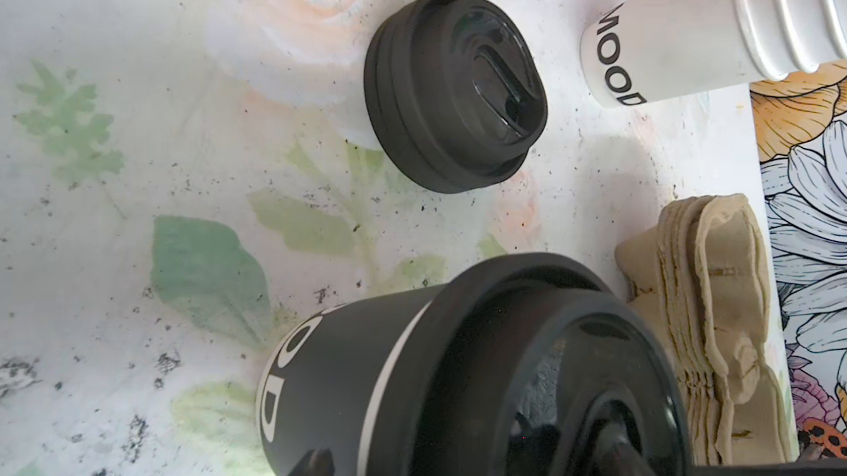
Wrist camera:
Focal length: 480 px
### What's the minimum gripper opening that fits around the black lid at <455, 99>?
Roughly 87mm.

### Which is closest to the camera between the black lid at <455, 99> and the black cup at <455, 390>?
The black cup.

